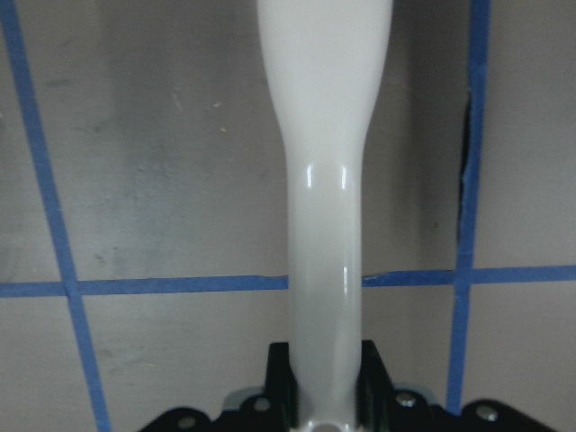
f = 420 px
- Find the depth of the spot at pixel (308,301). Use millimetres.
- That's 124 mm.
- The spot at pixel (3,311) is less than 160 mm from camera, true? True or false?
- False
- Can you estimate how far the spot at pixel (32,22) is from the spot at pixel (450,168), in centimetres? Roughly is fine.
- roughly 23 cm
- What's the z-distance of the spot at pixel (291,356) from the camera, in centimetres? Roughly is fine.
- The spot at pixel (291,356) sits about 13 cm away.
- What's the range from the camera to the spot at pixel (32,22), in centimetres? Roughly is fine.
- 21 cm, roughly.
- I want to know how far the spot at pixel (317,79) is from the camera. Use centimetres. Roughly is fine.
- It's 12 cm away.
